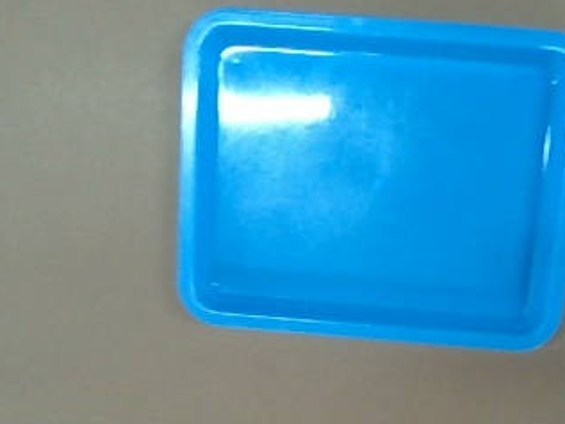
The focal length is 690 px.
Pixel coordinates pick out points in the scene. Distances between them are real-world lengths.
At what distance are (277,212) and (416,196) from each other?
12.4cm

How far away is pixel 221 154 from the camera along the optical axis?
62.8 centimetres

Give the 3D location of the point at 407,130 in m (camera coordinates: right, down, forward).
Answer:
(0.108, -0.069, 0.601)

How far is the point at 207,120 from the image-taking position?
61.5cm

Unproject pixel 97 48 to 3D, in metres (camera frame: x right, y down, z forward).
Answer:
(-0.157, -0.137, 0.639)

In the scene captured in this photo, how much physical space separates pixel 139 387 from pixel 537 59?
46.0 centimetres

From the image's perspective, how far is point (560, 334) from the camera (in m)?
0.59

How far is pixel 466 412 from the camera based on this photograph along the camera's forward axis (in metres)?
0.61

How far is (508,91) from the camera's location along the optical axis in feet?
1.92

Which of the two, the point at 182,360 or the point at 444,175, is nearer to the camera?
the point at 444,175

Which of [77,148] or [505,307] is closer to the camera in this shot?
[505,307]

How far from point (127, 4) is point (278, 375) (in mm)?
348

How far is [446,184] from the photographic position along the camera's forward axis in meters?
0.60

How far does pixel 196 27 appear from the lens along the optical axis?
0.59 metres

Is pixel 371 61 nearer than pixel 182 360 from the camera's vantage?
Yes

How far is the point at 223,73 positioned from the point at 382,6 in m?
0.15

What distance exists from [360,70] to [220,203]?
16.9 centimetres

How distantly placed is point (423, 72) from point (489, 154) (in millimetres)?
89

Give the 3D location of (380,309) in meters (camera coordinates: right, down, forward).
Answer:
(0.088, 0.087, 0.610)

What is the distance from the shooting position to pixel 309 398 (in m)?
0.63

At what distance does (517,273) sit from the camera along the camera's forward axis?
1.946 feet
